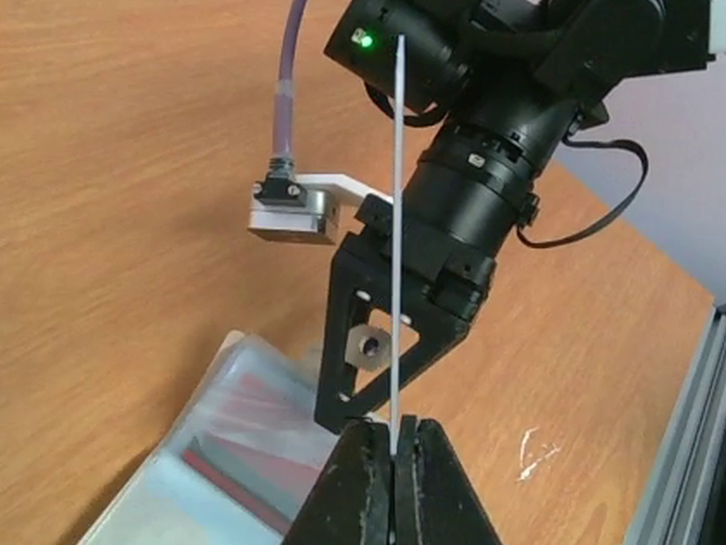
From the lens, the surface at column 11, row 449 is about 31.5 cm away.
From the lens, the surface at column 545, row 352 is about 52.2 cm away.
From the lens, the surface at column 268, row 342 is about 41.2 cm away.
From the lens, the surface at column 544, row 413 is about 48.0 cm away.
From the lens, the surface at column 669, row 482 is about 49.4 cm away.
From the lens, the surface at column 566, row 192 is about 71.0 cm away.
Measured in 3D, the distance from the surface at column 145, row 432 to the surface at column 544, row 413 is 27.2 cm.
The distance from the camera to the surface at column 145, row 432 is 34.8 cm.
